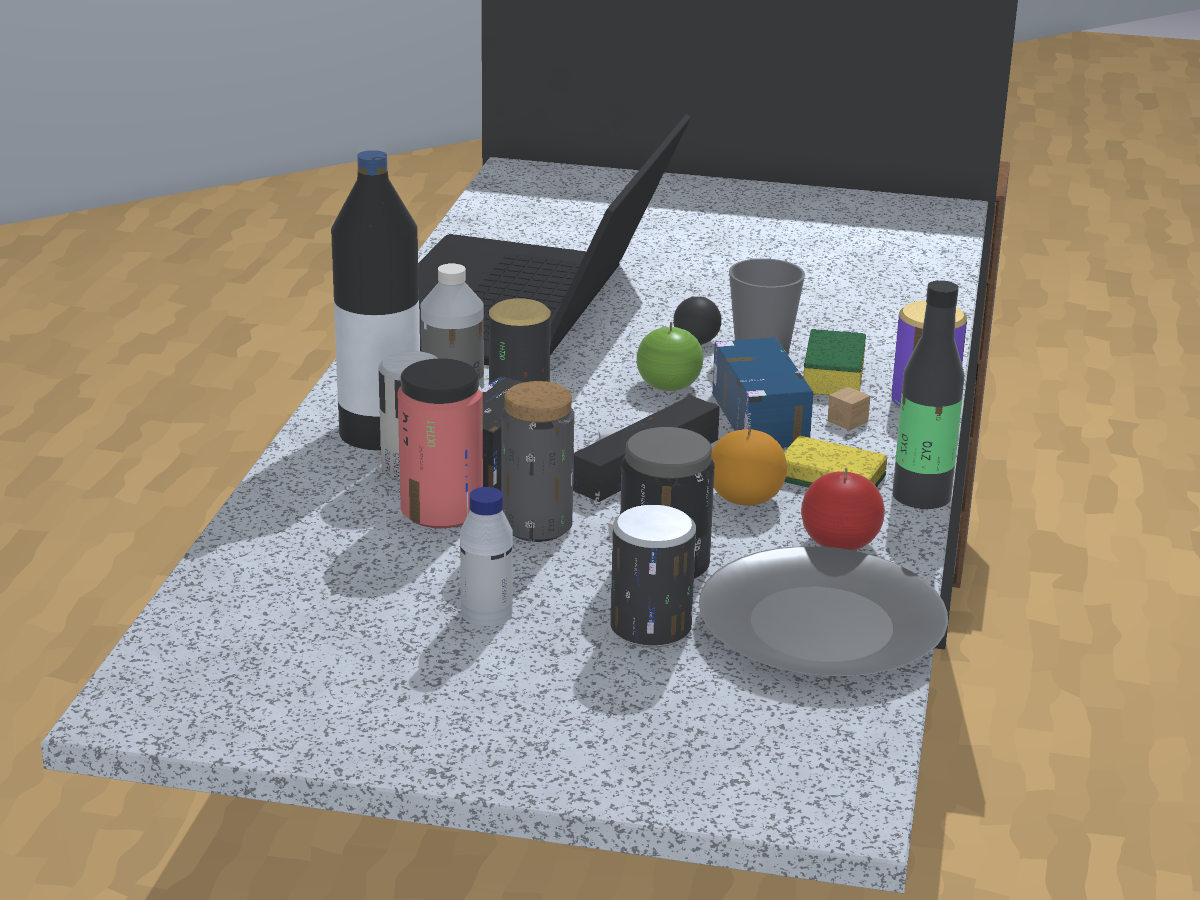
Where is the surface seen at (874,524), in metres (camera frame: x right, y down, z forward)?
(0.263, 0.071, 2.029)

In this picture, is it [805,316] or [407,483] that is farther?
[805,316]

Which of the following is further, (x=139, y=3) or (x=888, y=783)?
(x=139, y=3)

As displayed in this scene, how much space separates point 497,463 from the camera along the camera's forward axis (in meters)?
2.131

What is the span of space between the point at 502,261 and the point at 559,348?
0.246 metres

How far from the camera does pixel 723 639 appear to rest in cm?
187.6

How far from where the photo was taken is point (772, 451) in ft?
6.916

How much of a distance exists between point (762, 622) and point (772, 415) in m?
0.360

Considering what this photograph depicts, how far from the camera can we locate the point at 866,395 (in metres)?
2.303

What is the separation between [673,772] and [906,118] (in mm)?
1430

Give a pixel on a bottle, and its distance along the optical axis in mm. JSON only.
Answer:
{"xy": [930, 407], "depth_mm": 2090}

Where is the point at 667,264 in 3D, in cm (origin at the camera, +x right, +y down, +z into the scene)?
(8.6, -23.7, 271.1)

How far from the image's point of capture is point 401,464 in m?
2.074

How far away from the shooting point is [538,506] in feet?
6.696

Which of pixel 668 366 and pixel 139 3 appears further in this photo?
pixel 139 3

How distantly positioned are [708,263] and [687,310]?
0.272m

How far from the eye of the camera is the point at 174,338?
425.2 cm

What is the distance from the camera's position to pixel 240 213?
16.011ft
